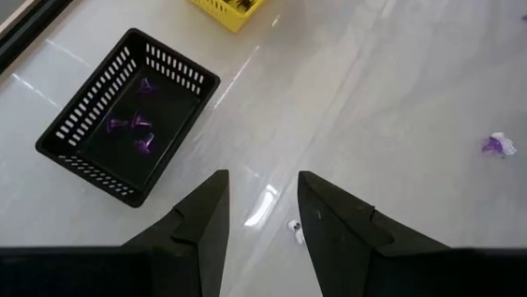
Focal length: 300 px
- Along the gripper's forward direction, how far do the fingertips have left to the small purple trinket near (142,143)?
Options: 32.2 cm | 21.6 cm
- 21.6 cm
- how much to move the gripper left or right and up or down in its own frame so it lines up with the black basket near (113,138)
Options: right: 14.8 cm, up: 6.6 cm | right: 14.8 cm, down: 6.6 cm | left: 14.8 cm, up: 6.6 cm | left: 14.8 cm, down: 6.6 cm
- left: 14.8 cm, down: 6.6 cm
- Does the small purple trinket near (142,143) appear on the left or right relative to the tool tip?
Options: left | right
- left
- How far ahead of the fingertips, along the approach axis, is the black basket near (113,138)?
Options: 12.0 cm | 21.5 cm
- 21.5 cm
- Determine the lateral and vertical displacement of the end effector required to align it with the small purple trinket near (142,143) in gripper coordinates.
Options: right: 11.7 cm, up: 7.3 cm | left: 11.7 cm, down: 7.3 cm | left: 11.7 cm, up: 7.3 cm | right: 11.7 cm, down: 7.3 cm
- left: 11.7 cm, down: 7.3 cm
